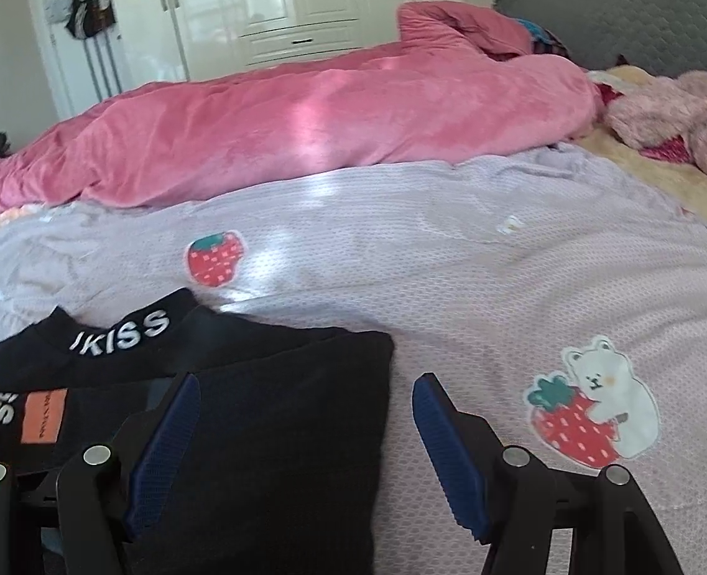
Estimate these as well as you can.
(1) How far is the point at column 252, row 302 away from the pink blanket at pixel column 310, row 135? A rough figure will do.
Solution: ~21 cm
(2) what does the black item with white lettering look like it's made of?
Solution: Soft knit fabric
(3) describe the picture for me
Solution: A gripper with blue-padded fingers is over a bed where dark clothing lies on a light patterned sheet, with bunched-up bedding and white furniture behind.
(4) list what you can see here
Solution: A folded black garment, a pale sheet with strawberry and bear prints, a rolled-up pink blanket, white cabinets, a grey headboard, a fluffy pink item and black gripper fingers with blue pads.
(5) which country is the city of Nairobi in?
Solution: Kenya
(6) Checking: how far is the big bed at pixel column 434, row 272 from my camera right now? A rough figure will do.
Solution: ~28 cm
